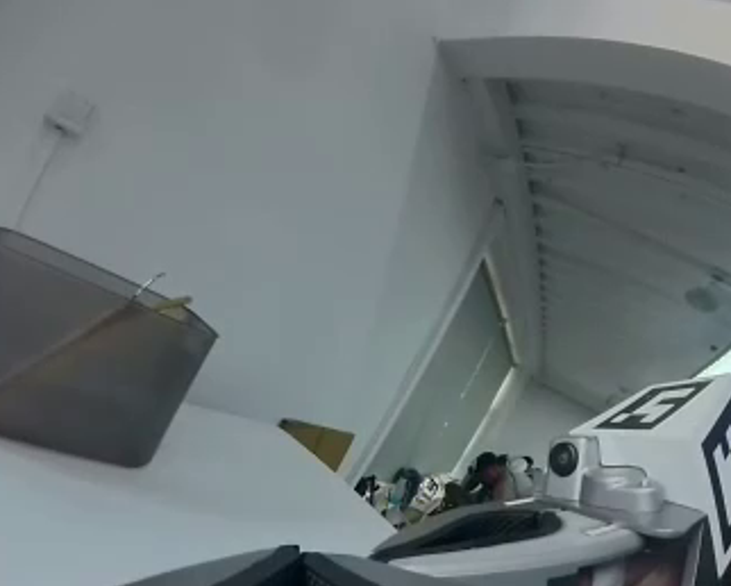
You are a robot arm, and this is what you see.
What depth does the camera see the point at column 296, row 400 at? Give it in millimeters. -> About 1363 millimeters.
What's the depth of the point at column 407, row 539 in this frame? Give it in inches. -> The camera is 4.4 inches from the point at column 407, row 539.
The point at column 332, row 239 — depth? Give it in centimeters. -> That's 129.0 centimeters.
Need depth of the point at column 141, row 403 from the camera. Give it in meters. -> Maybe 0.391 meters.
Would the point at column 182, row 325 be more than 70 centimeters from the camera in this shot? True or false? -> false
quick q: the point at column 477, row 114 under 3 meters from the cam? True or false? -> true
